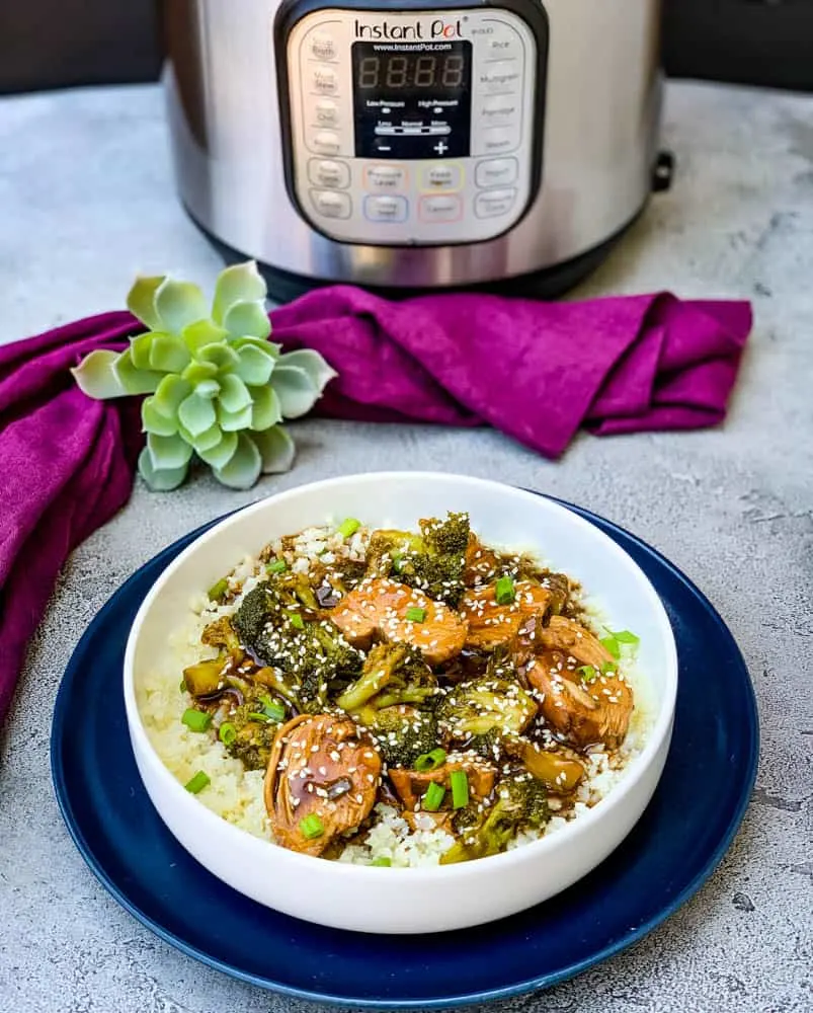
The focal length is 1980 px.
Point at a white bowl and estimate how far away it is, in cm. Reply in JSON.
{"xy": [444, 881], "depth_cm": 76.9}
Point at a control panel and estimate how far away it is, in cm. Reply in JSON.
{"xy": [413, 124], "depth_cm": 106.5}
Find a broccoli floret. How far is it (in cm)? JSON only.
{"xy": [500, 820], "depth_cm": 81.2}
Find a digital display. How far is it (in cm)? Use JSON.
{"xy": [412, 99], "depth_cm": 105.7}
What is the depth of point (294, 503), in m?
0.956
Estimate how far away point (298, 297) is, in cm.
117.6
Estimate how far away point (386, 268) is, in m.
1.126
